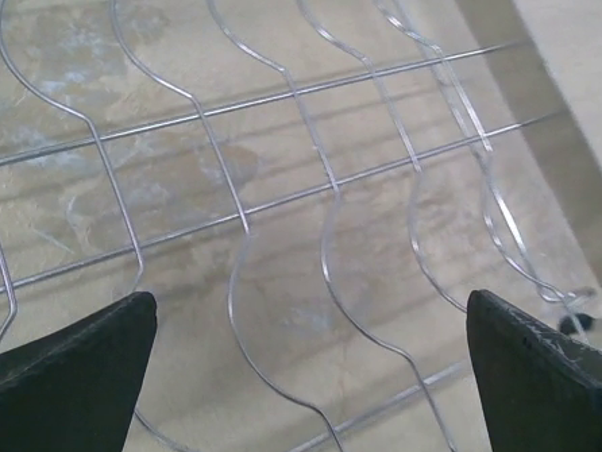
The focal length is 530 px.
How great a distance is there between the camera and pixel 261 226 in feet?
0.79

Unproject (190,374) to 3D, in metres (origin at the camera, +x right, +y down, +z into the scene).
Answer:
(-0.044, 0.060, 0.216)

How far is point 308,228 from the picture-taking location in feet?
0.81

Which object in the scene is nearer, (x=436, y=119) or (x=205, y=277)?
(x=205, y=277)

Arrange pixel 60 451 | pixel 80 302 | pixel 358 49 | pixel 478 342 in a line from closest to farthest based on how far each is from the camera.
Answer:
pixel 60 451 → pixel 478 342 → pixel 80 302 → pixel 358 49

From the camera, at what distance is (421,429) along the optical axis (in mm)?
234

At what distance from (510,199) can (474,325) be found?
0.544 ft

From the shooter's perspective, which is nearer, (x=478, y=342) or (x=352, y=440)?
(x=478, y=342)

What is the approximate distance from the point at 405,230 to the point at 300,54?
0.11 metres

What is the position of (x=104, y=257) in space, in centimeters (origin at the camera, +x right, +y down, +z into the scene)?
(-8.0, 1.3, 22.0)

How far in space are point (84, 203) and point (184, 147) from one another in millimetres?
49

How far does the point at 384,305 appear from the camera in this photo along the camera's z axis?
245 mm

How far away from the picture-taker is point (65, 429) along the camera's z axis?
0.10 metres

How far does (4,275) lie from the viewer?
0.687 feet

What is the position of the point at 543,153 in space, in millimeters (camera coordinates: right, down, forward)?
(109, -33, 228)

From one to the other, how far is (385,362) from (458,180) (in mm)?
105

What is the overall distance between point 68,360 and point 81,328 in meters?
0.01

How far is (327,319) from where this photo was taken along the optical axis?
237 millimetres

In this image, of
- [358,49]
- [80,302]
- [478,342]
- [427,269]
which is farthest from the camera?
[358,49]

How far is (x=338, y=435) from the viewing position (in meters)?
0.22

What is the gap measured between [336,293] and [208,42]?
138 mm

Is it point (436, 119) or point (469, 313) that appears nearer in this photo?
point (469, 313)

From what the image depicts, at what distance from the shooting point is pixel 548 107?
219mm
